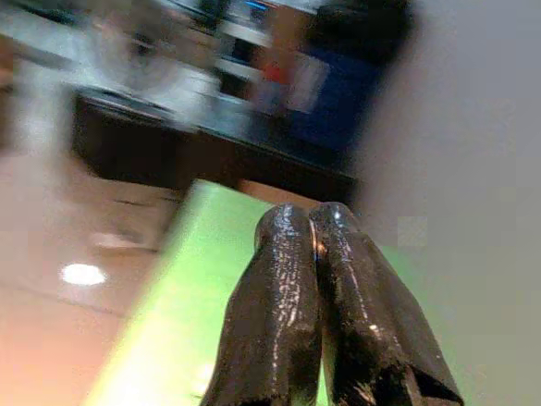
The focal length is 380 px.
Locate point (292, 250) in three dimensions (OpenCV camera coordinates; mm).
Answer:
(4, 9, 71)

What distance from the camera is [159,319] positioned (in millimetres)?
433

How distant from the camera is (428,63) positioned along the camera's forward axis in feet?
2.88

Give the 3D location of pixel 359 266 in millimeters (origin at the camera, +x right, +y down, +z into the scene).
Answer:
(16, 12, 68)

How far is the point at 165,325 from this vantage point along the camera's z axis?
0.43m

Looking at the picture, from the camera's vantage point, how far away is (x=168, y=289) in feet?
1.56

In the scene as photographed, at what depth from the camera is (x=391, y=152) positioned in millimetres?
939

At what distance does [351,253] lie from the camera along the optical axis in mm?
71

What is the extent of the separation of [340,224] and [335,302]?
2.1 cm

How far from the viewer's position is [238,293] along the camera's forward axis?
68 mm

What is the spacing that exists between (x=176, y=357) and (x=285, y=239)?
0.38 meters

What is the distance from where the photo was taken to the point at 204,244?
0.58 meters

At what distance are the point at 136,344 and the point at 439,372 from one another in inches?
15.70

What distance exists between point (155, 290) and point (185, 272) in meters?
0.05

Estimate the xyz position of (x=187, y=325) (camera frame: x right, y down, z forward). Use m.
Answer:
(-0.096, 0.142, 0.439)

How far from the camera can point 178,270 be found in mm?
509
